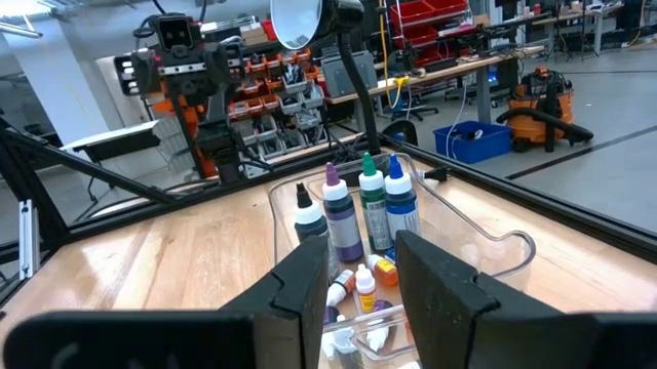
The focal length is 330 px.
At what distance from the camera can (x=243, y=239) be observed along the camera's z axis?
526 millimetres

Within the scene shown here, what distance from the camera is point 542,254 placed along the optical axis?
1.077 ft

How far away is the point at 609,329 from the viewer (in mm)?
35

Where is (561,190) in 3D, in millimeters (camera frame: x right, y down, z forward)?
(1409, 29, 2012)

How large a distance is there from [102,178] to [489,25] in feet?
12.734

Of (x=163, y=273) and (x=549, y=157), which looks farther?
(x=549, y=157)

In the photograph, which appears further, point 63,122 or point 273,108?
point 63,122

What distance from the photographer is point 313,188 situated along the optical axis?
2.093ft

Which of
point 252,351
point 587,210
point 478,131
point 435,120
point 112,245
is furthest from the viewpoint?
point 435,120

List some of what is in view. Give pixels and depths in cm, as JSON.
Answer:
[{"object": "small bottles", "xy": [365, 289], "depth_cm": 31.1}]

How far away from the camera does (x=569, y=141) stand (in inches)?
102.75

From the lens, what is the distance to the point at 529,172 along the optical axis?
2.289 m

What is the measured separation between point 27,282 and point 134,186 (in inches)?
9.23

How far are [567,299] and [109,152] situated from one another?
3480mm

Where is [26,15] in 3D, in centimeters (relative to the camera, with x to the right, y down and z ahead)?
(-322.0, -180.0, 350.7)

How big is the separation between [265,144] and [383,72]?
3.741 feet

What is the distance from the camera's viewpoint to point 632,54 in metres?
4.775

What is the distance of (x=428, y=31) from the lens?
11.329 ft
